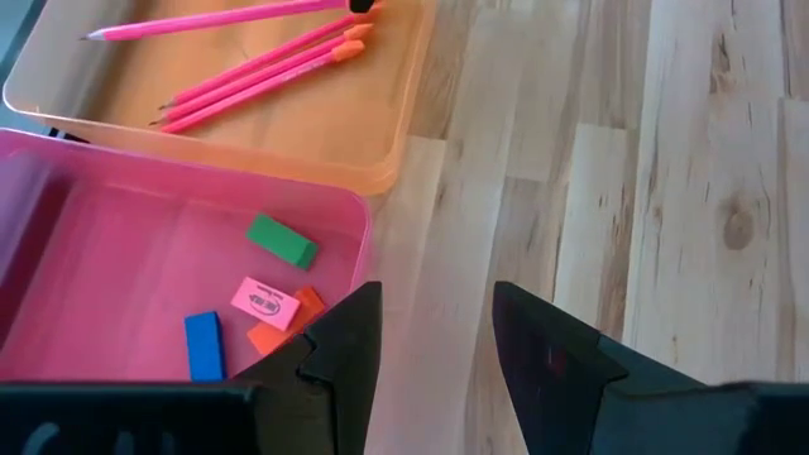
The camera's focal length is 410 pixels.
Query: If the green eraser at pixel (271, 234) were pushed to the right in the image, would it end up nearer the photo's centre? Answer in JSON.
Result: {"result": "yes"}
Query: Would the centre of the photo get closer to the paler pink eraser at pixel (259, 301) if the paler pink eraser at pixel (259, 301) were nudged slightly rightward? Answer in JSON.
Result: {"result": "yes"}
